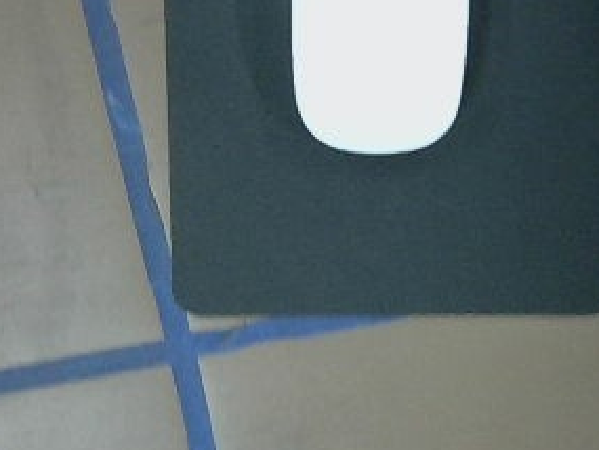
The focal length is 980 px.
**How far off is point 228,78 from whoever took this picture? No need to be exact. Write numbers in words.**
Thirty-four centimetres.

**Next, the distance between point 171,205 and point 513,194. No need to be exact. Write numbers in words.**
Twelve centimetres.

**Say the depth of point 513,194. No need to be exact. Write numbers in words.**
Thirty-five centimetres.

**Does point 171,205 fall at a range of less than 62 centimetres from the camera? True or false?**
True.

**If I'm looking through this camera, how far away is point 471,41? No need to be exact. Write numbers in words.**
Thirty-four centimetres.

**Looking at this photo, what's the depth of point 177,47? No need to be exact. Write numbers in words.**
Thirty-four centimetres.

